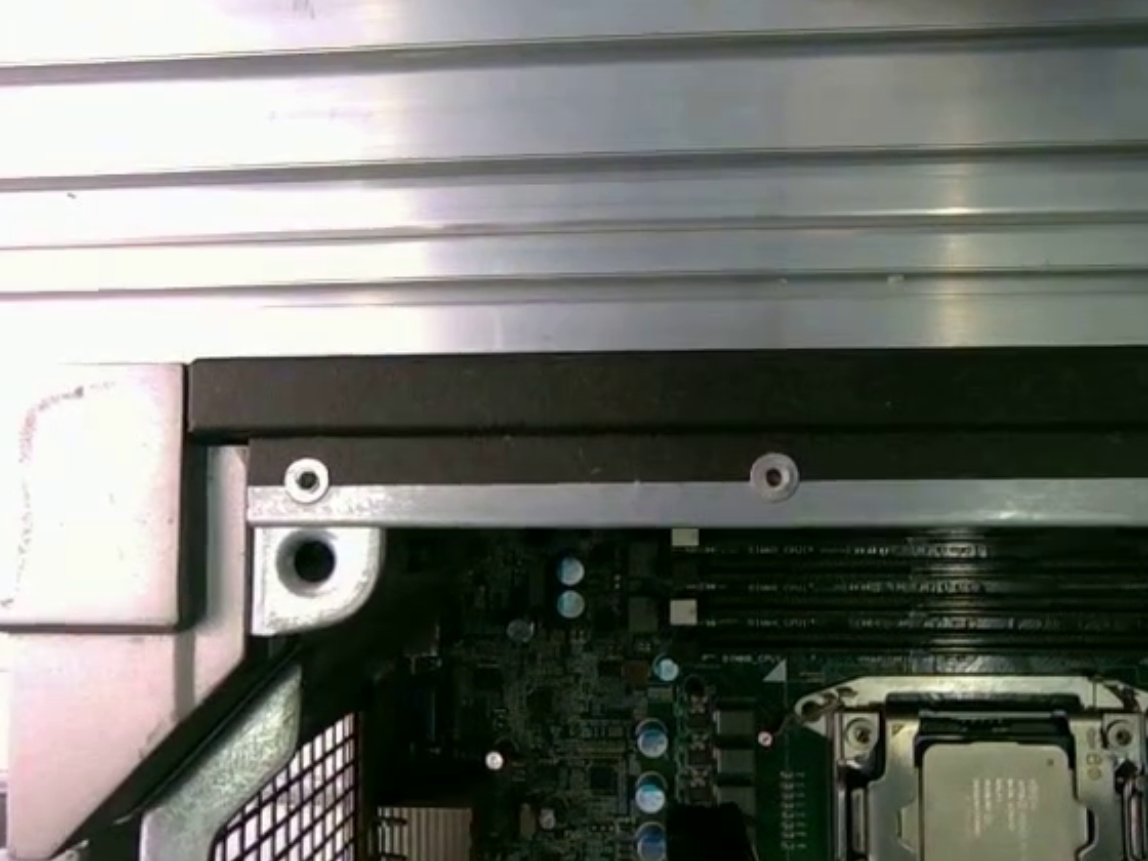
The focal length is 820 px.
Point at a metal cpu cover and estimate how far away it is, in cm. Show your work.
Pixel: (989, 790)
Edge pixels: (835, 807), (1146, 807)
Size in pixels = 1146 - 835 = 311 px
Physical size: about 8.1 cm
Distance from the camera = focal length * physical size / size in pixels = 820 * 8.1 / 311 = 21.4 cm
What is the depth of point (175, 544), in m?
0.088
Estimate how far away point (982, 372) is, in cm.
8.4
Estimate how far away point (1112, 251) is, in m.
0.258
